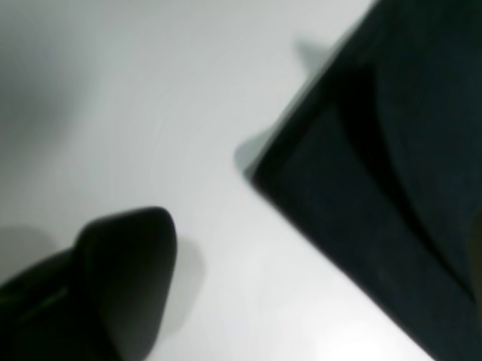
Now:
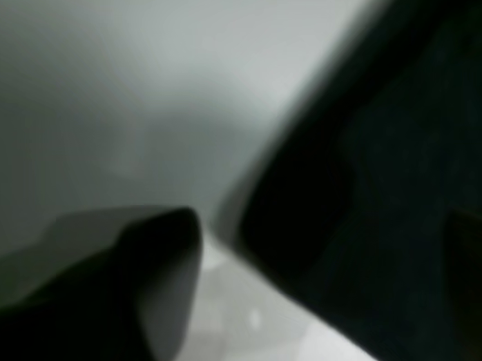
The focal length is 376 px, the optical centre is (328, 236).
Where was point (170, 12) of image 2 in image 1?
[59, 166]
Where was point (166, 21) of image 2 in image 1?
[55, 172]
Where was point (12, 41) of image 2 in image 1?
out of view
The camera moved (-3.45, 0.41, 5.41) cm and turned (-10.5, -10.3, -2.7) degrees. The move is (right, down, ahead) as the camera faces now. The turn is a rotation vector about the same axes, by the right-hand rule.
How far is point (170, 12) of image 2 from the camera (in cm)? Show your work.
In image 1: (59, 166)
Lens distortion: small
With the camera's turn undone = (59, 166) rotated by (10.5, 10.3, 2.7) degrees = (145, 92)
Parallax in y = 92 - 12 = 80 px
Pixels from centre = 92 - 236 = -144 px
Depth = (focal length * move down - pixels from centre * move ahead) / parallax = (376 * 0.41 - (-144) * 5.41) / 80 = (154.16 - (-779.04)) / 80 = 933.2 / 80 = 11.7 cm
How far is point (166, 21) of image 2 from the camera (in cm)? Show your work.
In image 1: (55, 172)
Lens distortion: small
With the camera's turn undone = (55, 172) rotated by (10.5, 10.3, 2.7) degrees = (142, 98)
Parallax in y = 98 - 21 = 77 px
Pixels from centre = 98 - 236 = -138 px
Depth = (focal length * move down - pixels from centre * move ahead) / parallax = (376 * 0.41 - (-138) * 5.41) / 77 = (154.16 - (-746.58)) / 77 = 900.74 / 77 = 11.7 cm
